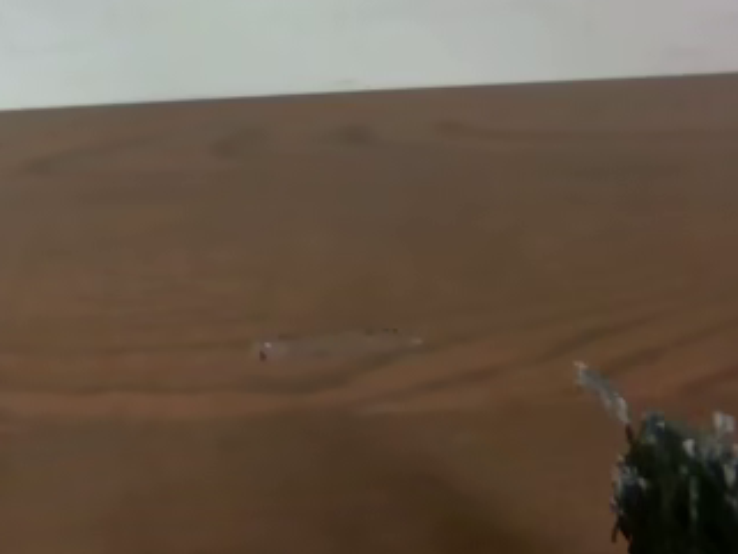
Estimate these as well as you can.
Prompt: How far from the surface at column 97, row 5 is the surface at column 690, row 499?
Options: 264 millimetres | 554 millimetres | 1164 millimetres
Response: 554 millimetres

Prompt: What's the camera's distance to the surface at column 219, row 274?
Options: 1353 millimetres | 739 millimetres | 403 millimetres | 220 millimetres
Response: 403 millimetres

Prompt: I want to know how far the surface at column 364, row 168 is from the camera.
Options: 510 millimetres | 301 millimetres
Response: 510 millimetres

Prompt: Relative to the camera, is the surface at column 690, row 499 nearer than the surface at column 97, row 5?
Options: No | Yes
Response: Yes

Prompt: What's the distance between the surface at column 642, row 5 and the surface at column 21, row 35?
Options: 4860 millimetres | 488 millimetres | 2258 millimetres | 1049 millimetres
Response: 488 millimetres

Prompt: Depth check: which is nearer the camera, the surface at column 21, row 35 or the surface at column 642, row 5?
Options: the surface at column 21, row 35 | the surface at column 642, row 5
Response: the surface at column 21, row 35

Prompt: Work out how far the surface at column 97, row 116 is from the camera's viewpoint.
Options: 840 millimetres | 564 millimetres
Response: 564 millimetres

Prompt: Next, the distance between the surface at column 219, row 274 and the surface at column 97, row 116.
Options: 116 millimetres | 55 millimetres | 245 millimetres
Response: 245 millimetres

